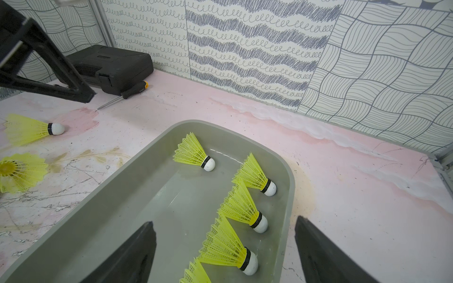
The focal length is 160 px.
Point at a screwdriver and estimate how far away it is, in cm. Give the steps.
Position in the image: (133, 90)
Edge pixels: (102, 108), (147, 83)
Apparent size = √((147 − 102)² + (108 − 83)²) = 51 px
Real size ≈ 14.8 cm
Depth = focal length × real size / apparent size = 160 × 14.8 / 51 = 46.4 cm
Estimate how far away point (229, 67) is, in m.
0.536
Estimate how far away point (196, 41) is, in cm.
53.3
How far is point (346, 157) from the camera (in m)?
0.387
